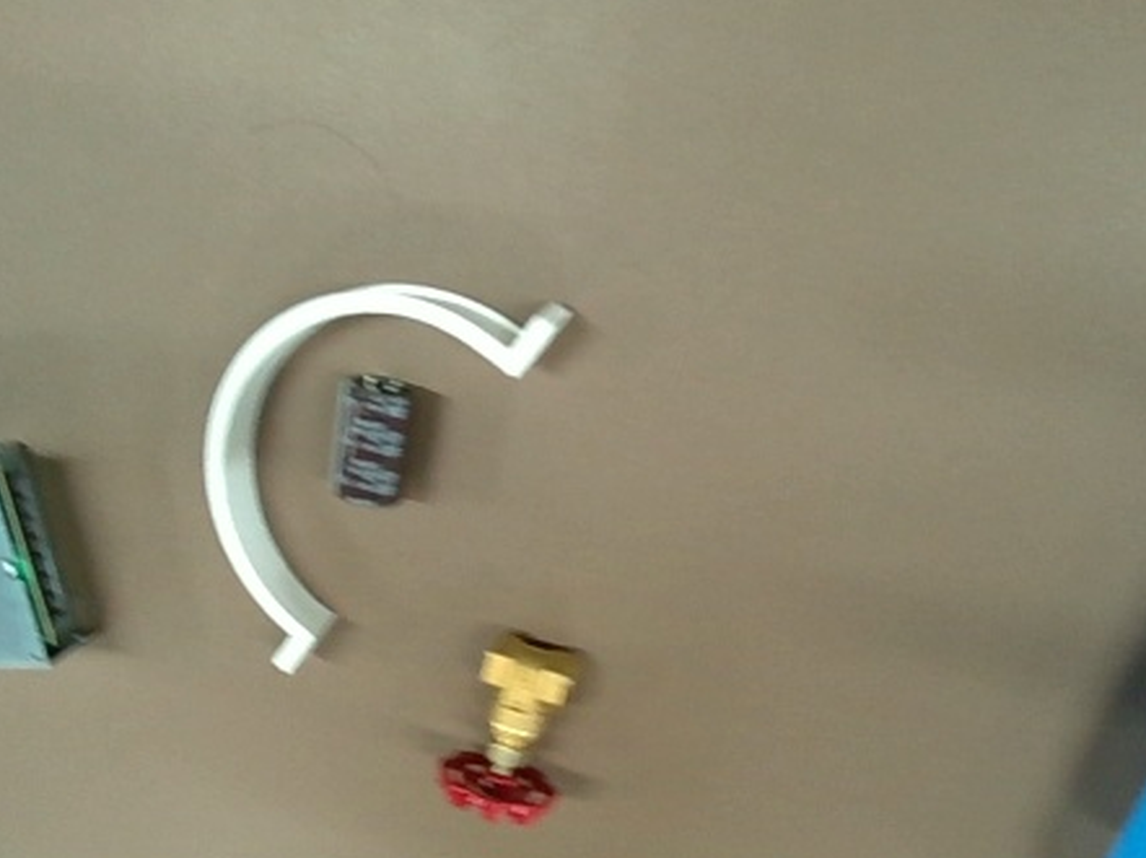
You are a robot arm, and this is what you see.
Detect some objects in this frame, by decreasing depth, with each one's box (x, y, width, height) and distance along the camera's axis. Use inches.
1. brass valve: [480, 632, 101, 140]; 16.3 in
2. white curved plastic part: [205, 285, 368, 389]; 16.2 in
3. small black component: [332, 376, 83, 129]; 15.1 in

